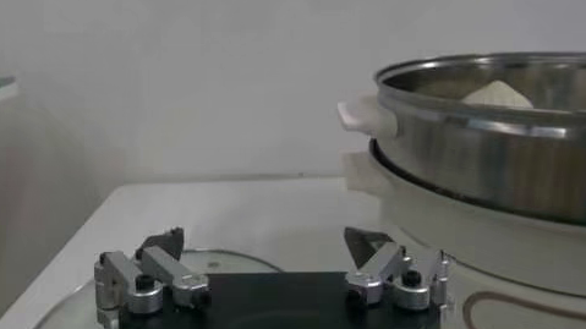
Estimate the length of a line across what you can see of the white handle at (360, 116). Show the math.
Actual span ≈ 4.7 cm
Edges: (340, 116), (395, 116)
Span in the image = 395 − 340 = 55 px
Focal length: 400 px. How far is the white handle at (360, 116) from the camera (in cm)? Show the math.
Distance = focal length × actual span / span in the image = 400 × 4.7 / 55 = 34.2 cm
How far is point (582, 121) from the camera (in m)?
0.233
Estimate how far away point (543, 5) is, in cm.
60.5
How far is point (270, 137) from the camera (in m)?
0.705
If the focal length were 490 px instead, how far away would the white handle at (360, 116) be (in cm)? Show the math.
Distance = focal length × actual span / span in the image = 490 × 4.7 / 55 = 41.9 cm
